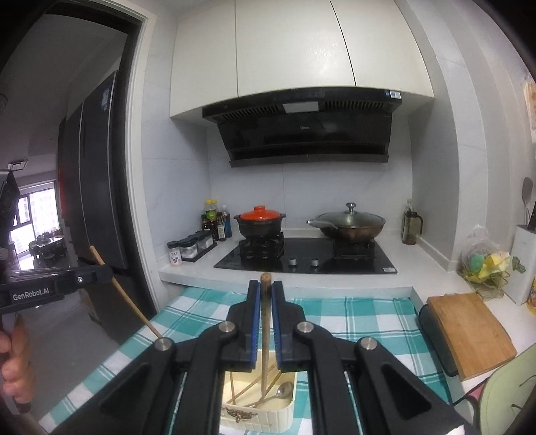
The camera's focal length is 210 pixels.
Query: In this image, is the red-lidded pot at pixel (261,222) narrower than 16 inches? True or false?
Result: true
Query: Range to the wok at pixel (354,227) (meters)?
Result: ~0.723 meters
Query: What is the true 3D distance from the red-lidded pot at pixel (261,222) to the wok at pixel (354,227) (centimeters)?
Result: ~38.7 centimeters
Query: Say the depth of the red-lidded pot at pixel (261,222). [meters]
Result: ~0.885 meters
